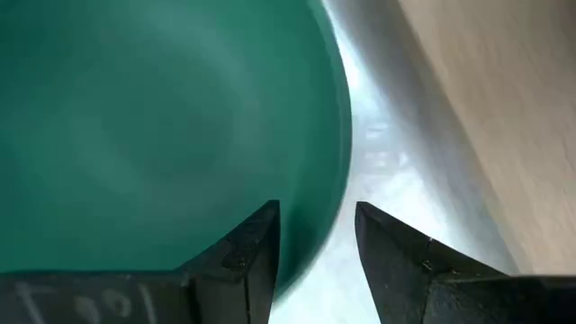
[INFO] distance camera to point (x=318, y=291): 16.1 centimetres.
[INFO] distance point (x=113, y=149) to point (x=117, y=231): 3.6 centimetres.
[INFO] foreground pick, point (x=512, y=116) vs point (x=152, y=142): Point (x=512, y=116).
